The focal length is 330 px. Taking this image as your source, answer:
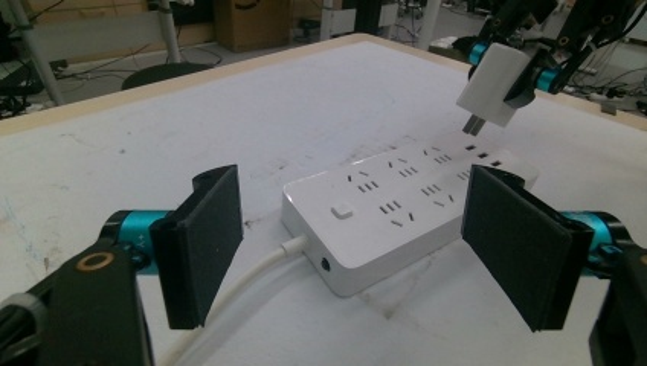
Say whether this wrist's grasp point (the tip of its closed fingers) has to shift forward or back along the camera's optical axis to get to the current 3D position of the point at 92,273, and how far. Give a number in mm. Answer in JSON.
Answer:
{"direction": "back", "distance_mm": 53}

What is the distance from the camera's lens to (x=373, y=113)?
41.2 cm

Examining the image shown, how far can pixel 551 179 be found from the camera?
1.099 ft

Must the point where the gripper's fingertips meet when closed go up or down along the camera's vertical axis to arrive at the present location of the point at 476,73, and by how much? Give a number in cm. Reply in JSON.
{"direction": "up", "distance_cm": 8.2}

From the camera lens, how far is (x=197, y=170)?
0.296m

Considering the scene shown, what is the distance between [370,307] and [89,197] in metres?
0.228

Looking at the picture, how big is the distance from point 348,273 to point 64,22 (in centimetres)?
179.6

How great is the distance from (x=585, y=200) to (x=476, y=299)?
0.186 metres

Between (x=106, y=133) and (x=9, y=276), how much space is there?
171 mm

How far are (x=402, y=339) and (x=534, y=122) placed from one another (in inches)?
15.00

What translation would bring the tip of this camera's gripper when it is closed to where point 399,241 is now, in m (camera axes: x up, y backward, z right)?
(-0.035, -0.098, 0.038)

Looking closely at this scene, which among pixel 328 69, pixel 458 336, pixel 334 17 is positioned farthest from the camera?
pixel 334 17

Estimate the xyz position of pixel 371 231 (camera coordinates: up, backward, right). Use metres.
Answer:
(-0.031, -0.214, 0.031)

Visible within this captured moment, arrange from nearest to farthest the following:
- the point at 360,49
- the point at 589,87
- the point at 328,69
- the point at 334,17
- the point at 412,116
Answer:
the point at 412,116
the point at 328,69
the point at 360,49
the point at 334,17
the point at 589,87

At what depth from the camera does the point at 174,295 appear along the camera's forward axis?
0.238 feet

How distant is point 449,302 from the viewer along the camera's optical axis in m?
0.212

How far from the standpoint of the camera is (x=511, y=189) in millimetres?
87

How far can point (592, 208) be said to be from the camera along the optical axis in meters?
0.304

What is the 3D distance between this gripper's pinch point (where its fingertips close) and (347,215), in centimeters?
11.2

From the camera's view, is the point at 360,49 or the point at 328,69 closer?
the point at 328,69

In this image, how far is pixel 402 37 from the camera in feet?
10.238

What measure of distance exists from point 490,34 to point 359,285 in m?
0.214

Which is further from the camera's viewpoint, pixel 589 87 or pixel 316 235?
pixel 589 87

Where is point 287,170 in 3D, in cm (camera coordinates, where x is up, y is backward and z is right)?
(1.2, -30.7, -3.3)

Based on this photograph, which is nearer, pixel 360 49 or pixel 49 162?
pixel 49 162

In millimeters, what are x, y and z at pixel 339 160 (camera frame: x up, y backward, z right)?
(22, -326, 15)

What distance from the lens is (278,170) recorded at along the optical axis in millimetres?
306
